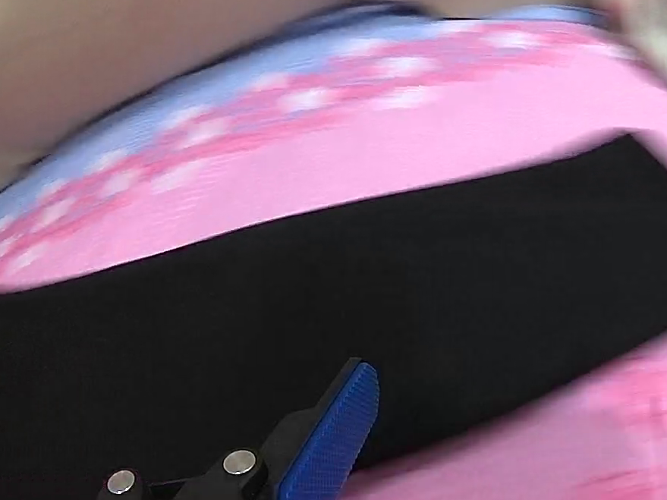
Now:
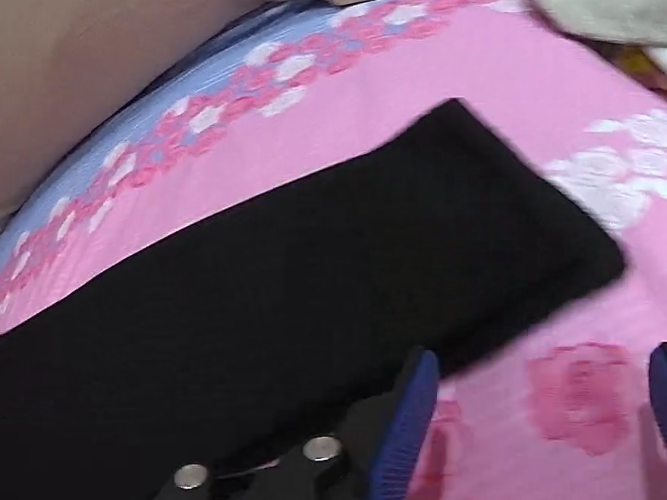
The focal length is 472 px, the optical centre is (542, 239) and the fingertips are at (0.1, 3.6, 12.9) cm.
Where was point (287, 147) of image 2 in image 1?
[433, 141]
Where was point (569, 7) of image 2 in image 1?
out of view
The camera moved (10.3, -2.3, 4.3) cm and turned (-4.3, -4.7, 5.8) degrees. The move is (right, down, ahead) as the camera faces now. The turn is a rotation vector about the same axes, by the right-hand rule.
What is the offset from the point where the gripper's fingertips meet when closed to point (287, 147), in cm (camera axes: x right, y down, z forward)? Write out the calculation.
In image 1: (433, 141)
Lens distortion: too large to triangulate
Depth by eye ≈ 25.7 cm
Right of the camera ≈ -15.7 cm
Down from the camera ≈ -5.7 cm
Offset = (right, down, depth) − fingertips = (-15.7, -5.7, 25.7) − (0.1, 3.6, 12.9) = (-15.8, -9.3, 12.8) cm
Is that point where the fingertips would close? no
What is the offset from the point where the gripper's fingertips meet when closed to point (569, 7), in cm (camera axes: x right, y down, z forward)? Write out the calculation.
In image 1: out of view, so can't triangulate
Depth by eye ≈ 29.3 cm
Right of the camera ≈ 1.8 cm
Down from the camera ≈ -15.8 cm
Offset = (right, down, depth) − fingertips = (1.8, -15.8, 29.3) − (0.1, 3.6, 12.9) = (1.7, -19.4, 16.4) cm
Is that point where the fingertips would close? no
